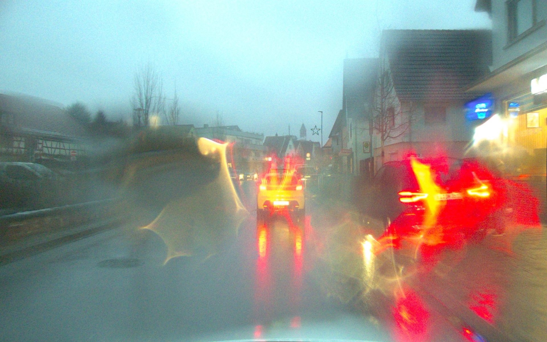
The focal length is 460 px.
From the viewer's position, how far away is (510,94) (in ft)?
43.4

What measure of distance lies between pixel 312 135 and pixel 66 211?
58.7 meters

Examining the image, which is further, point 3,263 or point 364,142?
point 364,142

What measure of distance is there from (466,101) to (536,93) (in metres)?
15.6

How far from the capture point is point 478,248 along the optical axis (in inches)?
334

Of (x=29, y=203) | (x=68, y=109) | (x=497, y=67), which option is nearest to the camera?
(x=29, y=203)

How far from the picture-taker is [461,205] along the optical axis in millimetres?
8301

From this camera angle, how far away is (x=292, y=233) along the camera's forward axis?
15.4 metres

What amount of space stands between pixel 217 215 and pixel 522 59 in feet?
34.1

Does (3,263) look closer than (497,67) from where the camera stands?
Yes

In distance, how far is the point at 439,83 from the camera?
27119 millimetres

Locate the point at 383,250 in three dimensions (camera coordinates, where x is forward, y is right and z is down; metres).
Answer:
(8.95, 2.05, 1.52)

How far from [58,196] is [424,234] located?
9.42 metres

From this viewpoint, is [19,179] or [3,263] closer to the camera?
[3,263]

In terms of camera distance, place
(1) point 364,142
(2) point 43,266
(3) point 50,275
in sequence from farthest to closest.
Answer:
(1) point 364,142 → (2) point 43,266 → (3) point 50,275

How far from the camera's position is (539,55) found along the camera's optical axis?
994 cm

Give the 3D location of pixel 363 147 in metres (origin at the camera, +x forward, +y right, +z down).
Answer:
(38.95, 7.22, -1.64)

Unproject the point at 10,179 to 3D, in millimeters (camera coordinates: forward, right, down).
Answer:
(9977, -5808, 226)

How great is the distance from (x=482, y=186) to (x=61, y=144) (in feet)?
168

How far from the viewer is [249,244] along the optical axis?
9476 millimetres

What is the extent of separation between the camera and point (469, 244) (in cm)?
875

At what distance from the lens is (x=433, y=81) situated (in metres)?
27.2

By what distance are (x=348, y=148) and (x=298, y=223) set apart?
83.2ft
